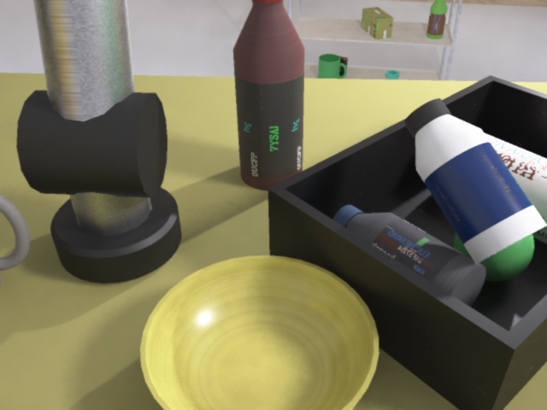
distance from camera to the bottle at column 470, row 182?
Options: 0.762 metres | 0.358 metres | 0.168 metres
0.358 metres

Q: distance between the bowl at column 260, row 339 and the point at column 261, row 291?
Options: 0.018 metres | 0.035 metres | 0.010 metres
0.035 metres

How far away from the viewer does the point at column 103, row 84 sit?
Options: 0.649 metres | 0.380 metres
0.380 metres

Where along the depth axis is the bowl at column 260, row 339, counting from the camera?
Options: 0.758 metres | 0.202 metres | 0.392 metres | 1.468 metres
0.392 metres

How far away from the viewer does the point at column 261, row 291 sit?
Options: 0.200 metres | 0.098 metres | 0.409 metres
0.409 metres

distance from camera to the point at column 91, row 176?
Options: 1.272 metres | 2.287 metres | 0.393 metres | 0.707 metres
0.393 metres

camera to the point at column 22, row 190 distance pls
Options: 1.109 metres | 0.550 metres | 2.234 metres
0.550 metres

